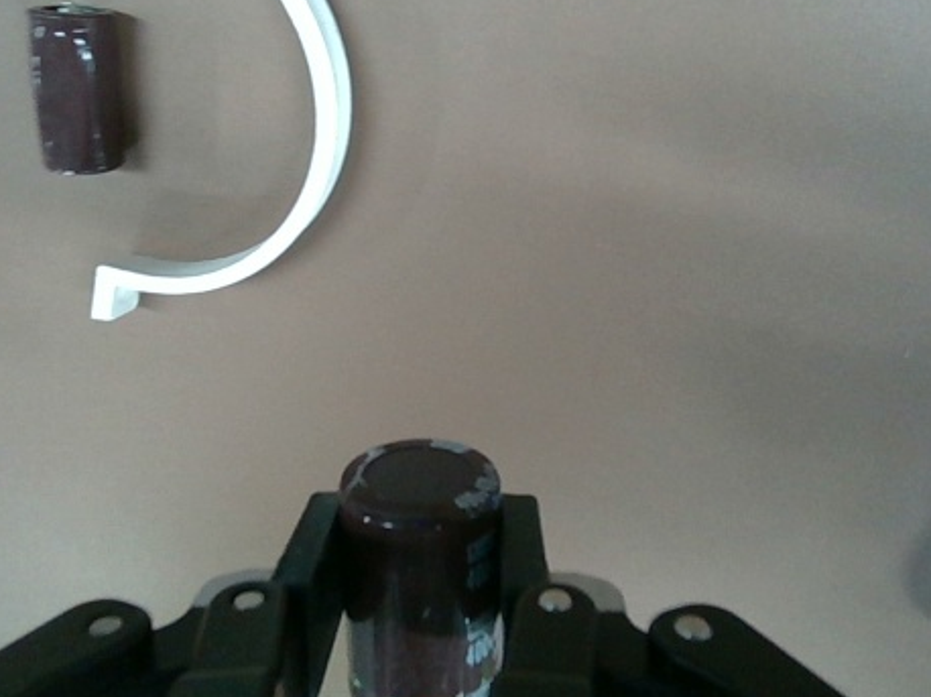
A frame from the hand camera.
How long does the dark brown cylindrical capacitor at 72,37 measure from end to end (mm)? 63 mm end to end.
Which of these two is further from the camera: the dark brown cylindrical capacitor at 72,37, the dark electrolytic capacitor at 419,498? The farther one is the dark brown cylindrical capacitor.
